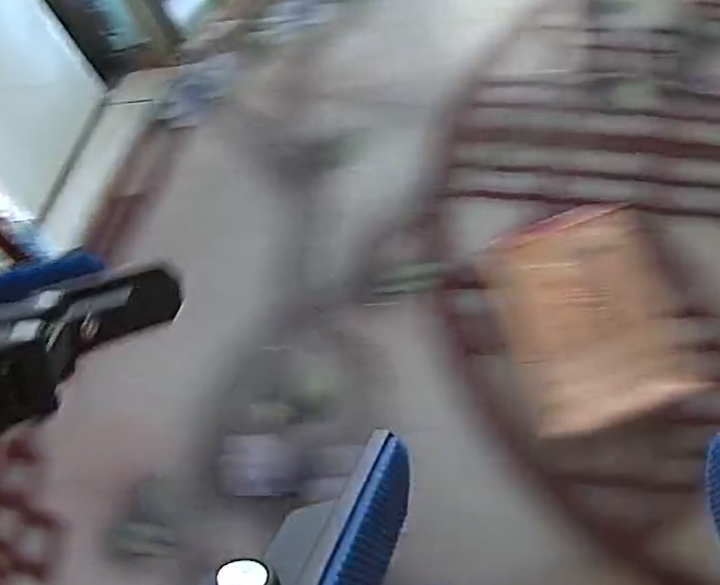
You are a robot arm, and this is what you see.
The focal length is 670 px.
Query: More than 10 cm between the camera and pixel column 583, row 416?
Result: Yes.
